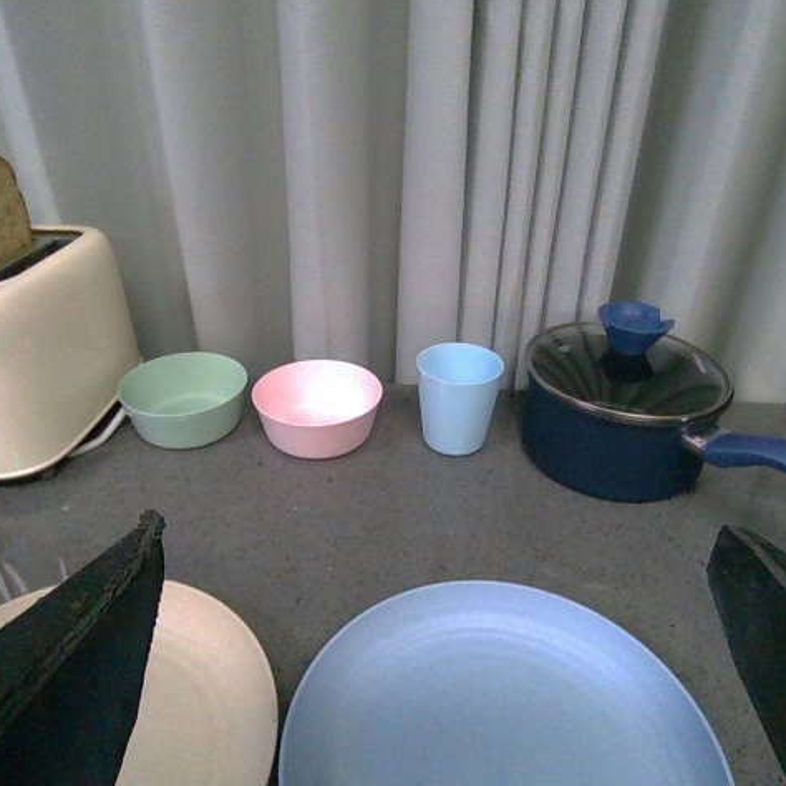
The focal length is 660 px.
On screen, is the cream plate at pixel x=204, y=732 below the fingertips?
yes
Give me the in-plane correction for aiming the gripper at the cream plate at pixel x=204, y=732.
10.2 centimeters left; 26.6 centimeters down
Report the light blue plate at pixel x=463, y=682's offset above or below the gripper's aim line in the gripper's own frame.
26.8 centimeters down
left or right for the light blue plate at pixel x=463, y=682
right
